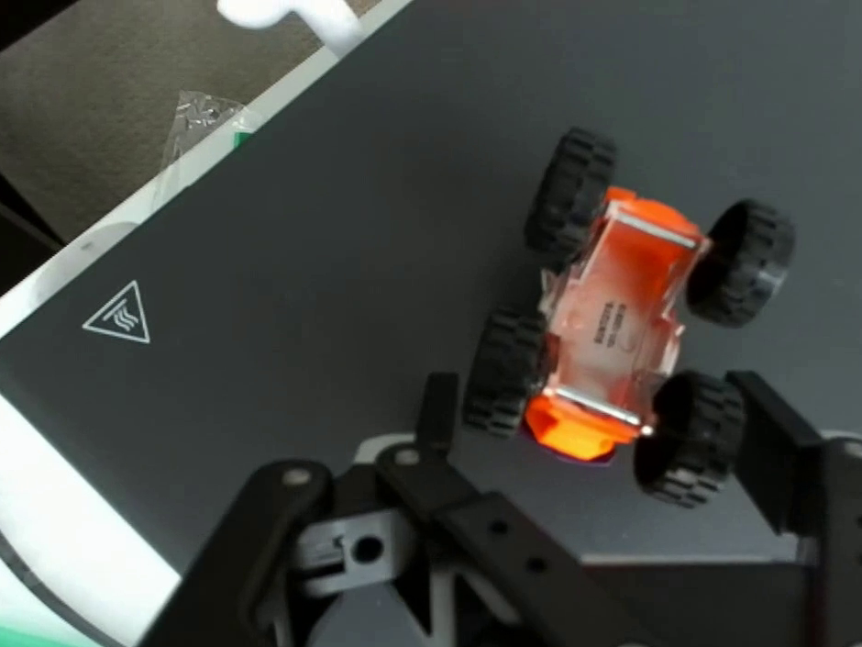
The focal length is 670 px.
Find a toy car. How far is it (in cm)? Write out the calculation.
Location: (575, 356)
Endpoints: (580, 460), (677, 212)
Span in the image = sqrt((677 - 580)**2 + (460 - 212)**2) = 266 px
Real span ~ 5.8 cm
Depth = focal length * real span / span in the image = 670 * 5.8 / 266 = 14.6 cm
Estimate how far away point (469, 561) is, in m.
0.090
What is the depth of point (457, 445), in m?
0.167
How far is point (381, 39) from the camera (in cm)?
18.5
